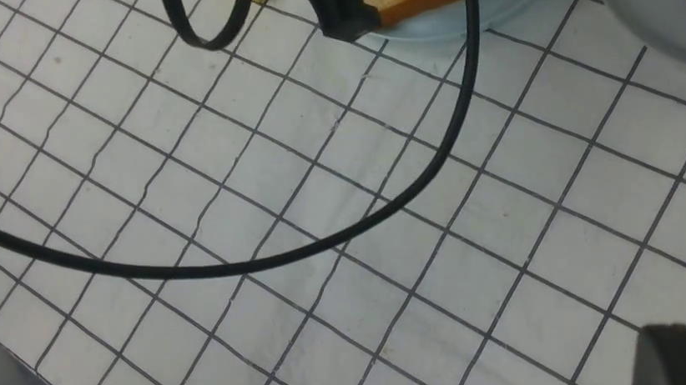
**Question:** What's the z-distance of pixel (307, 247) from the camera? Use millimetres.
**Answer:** 440 mm.

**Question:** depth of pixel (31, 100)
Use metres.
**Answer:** 0.564 m.

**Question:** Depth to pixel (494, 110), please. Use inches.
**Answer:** 17.0 in.

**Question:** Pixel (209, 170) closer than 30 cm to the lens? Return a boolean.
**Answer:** False

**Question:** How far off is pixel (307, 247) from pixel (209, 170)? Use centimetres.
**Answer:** 9.4 cm.

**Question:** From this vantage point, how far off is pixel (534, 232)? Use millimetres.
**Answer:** 402 mm.

